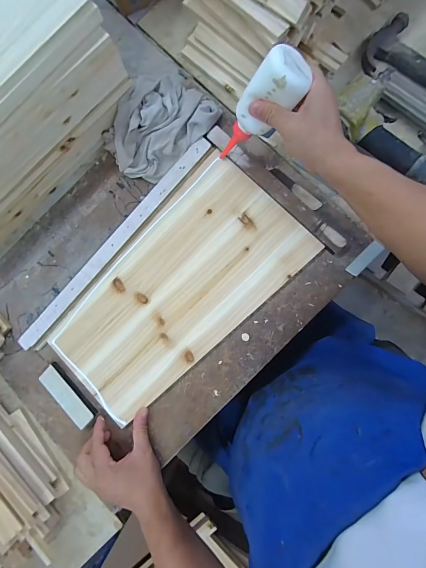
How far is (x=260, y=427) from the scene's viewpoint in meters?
0.42

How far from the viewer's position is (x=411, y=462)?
0.22m

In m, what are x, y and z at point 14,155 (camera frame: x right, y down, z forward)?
(-0.285, -0.184, 0.425)

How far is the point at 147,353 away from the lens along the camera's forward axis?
0.47 metres

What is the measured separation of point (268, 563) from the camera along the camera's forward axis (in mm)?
278

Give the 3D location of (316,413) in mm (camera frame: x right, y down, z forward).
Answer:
(122, 152, 349)

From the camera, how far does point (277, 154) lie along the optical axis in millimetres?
495

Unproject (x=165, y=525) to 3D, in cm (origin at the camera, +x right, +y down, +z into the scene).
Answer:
(-6.5, 33.4, 41.0)

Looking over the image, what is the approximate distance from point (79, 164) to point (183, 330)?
13.92 inches

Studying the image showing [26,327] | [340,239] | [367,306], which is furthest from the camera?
[367,306]

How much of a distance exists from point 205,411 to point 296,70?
1.568 feet

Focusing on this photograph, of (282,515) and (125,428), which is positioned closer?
(282,515)

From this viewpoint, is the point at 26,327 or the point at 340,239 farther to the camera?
the point at 26,327

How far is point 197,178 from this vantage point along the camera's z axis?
1.605 feet

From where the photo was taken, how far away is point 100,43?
39.2 cm

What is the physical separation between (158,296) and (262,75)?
33.5cm

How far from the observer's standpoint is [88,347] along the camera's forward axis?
0.49 m

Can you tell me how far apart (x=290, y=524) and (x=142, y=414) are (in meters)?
0.26

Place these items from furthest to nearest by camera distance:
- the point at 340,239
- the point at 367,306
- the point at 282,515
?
the point at 367,306, the point at 340,239, the point at 282,515

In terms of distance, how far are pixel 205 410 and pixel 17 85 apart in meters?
0.51

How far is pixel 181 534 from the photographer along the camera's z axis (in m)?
0.41

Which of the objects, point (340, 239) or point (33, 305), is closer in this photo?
point (340, 239)

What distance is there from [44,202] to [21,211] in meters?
0.04
